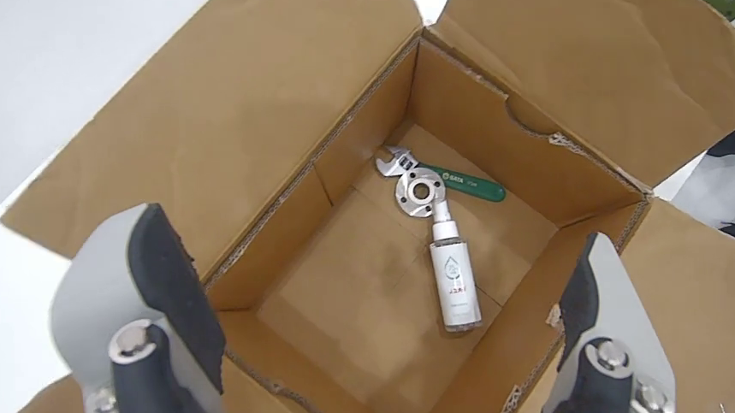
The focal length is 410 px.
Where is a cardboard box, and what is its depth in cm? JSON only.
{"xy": [571, 76], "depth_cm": 30.0}
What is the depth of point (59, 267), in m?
0.443
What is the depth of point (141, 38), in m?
1.172
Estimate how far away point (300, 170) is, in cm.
31.1
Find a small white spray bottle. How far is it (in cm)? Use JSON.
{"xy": [449, 251], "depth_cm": 42.3}
